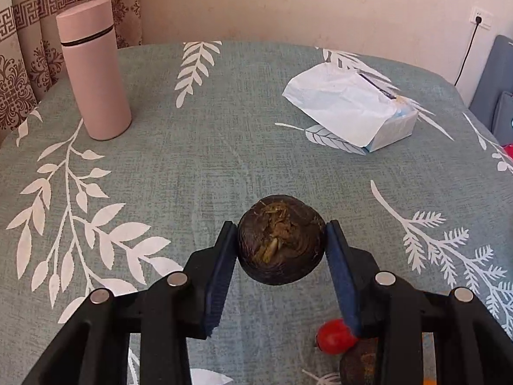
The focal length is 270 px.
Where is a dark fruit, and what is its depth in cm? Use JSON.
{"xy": [282, 245], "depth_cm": 10.6}
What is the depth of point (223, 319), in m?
0.16
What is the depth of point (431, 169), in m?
0.30
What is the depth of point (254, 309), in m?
0.17
